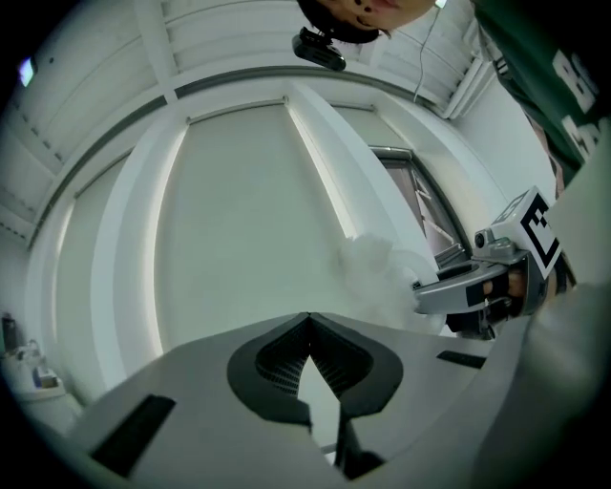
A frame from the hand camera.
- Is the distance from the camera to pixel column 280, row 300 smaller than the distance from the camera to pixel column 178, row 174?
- yes
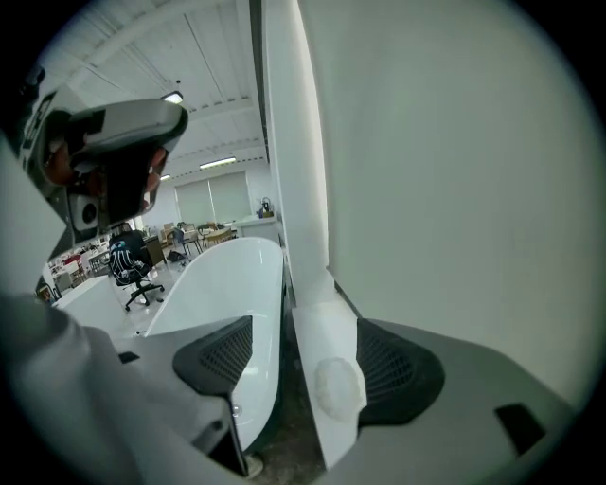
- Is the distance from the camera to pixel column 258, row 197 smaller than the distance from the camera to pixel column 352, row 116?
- no
